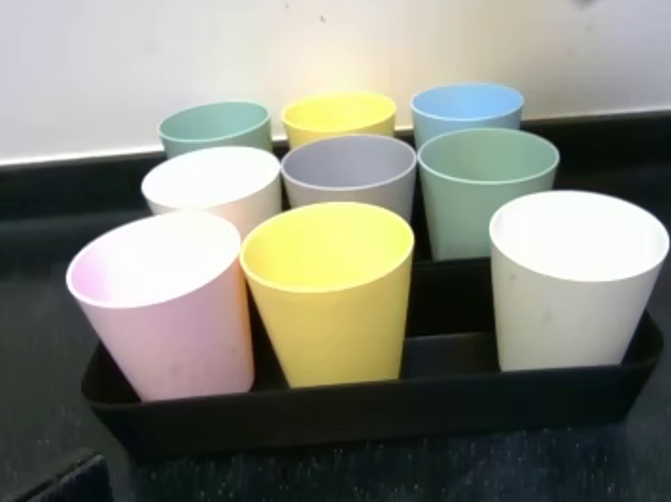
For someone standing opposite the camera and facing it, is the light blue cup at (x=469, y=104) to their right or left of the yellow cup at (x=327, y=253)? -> left
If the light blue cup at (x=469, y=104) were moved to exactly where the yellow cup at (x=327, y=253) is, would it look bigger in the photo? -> yes
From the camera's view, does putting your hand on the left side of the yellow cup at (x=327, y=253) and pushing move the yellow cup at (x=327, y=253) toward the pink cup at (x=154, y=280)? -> no
